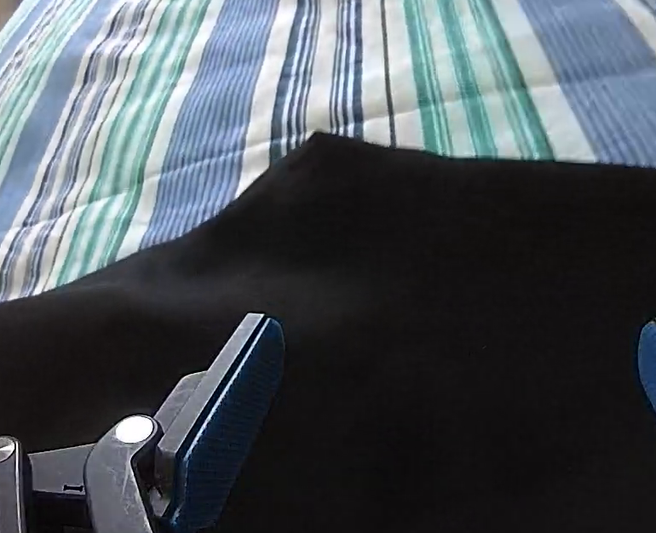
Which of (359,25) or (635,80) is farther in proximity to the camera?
(359,25)

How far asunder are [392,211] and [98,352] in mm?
120

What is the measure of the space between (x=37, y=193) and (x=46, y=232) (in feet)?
0.179

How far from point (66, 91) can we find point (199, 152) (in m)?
0.219

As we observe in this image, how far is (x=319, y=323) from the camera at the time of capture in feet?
0.549

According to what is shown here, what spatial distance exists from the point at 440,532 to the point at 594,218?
4.19 inches

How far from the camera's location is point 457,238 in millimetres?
167

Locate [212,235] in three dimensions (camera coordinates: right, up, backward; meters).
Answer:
(-0.044, 0.011, -0.196)

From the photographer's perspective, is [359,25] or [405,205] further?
[359,25]

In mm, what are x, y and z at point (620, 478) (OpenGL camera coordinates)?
(71, -59, -114)

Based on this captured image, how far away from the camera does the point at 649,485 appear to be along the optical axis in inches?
4.32

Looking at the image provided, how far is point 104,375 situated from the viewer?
177 mm

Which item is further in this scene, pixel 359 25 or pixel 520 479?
pixel 359 25

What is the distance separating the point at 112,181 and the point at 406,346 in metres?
0.218

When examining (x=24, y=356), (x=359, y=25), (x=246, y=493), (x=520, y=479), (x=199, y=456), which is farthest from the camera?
(x=359, y=25)

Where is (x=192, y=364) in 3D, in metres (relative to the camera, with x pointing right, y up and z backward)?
(-0.045, -0.033, -0.169)

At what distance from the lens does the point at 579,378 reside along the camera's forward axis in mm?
131

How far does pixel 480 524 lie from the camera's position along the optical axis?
0.402ft

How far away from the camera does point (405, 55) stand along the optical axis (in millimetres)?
252

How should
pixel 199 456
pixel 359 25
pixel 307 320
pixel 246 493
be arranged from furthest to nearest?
pixel 359 25 → pixel 307 320 → pixel 246 493 → pixel 199 456

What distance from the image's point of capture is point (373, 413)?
0.148 m

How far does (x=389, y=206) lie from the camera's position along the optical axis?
18.0 centimetres

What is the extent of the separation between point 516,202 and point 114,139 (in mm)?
261
